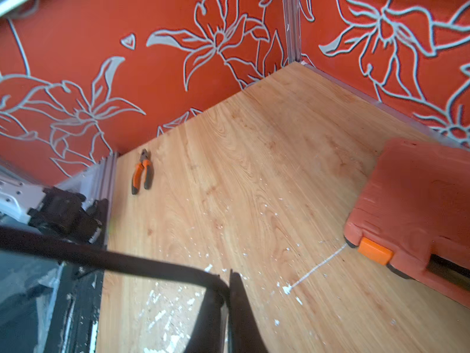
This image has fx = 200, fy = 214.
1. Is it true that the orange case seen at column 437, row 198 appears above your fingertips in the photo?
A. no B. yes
B
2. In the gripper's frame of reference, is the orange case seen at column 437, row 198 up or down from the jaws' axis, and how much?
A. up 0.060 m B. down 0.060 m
B
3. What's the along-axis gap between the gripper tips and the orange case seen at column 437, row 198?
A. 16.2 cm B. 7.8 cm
A
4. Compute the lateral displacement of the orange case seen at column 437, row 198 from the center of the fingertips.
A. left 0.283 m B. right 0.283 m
B
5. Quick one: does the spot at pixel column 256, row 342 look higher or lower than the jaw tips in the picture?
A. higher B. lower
B
